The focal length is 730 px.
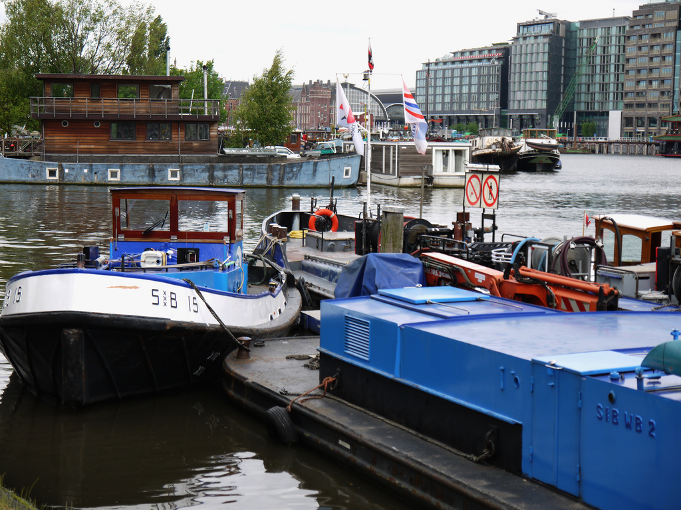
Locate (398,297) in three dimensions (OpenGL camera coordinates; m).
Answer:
(0.68, -0.51, -8.62)

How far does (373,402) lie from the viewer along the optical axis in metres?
8.19

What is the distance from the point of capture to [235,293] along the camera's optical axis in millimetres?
11336

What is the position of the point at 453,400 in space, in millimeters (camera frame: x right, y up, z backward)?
(1061, -1374, -6848)

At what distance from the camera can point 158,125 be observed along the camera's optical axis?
154 ft

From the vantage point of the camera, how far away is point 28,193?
43125 millimetres

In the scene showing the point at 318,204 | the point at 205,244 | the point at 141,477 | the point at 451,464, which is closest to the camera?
the point at 451,464

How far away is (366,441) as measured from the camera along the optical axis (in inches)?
296

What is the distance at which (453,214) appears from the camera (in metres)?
39.3

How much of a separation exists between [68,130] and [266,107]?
21130mm

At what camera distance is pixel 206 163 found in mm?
47344

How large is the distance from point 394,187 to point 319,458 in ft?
157

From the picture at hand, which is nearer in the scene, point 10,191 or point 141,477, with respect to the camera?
point 141,477

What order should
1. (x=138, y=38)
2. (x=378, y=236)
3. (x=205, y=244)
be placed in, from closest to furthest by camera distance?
1. (x=205, y=244)
2. (x=378, y=236)
3. (x=138, y=38)

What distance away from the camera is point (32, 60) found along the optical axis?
58.8 m

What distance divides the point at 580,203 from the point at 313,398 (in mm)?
42071

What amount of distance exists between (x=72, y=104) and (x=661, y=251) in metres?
41.6

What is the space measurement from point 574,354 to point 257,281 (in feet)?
33.5

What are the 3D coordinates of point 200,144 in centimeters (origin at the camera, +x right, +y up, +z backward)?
(-921, 729, -4788)

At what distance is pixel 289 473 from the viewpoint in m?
8.32

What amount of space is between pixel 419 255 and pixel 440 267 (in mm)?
872

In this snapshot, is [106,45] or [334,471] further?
[106,45]

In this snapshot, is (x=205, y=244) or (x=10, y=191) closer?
(x=205, y=244)
